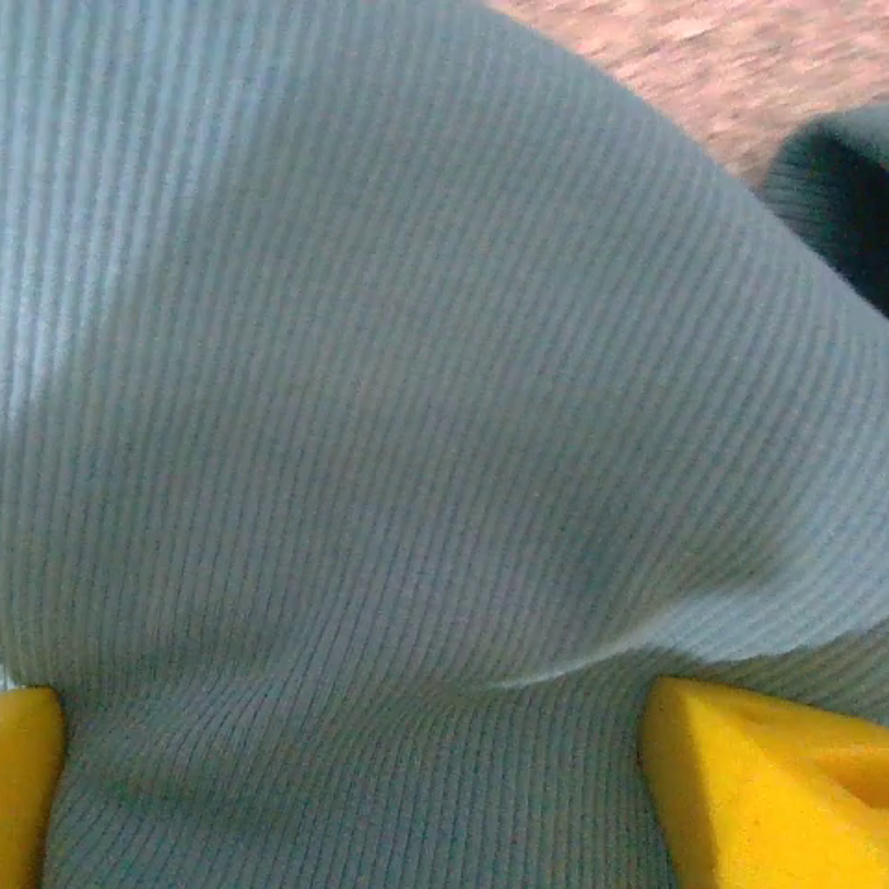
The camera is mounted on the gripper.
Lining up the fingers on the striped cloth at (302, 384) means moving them 6 millimeters left and 45 millimeters up.
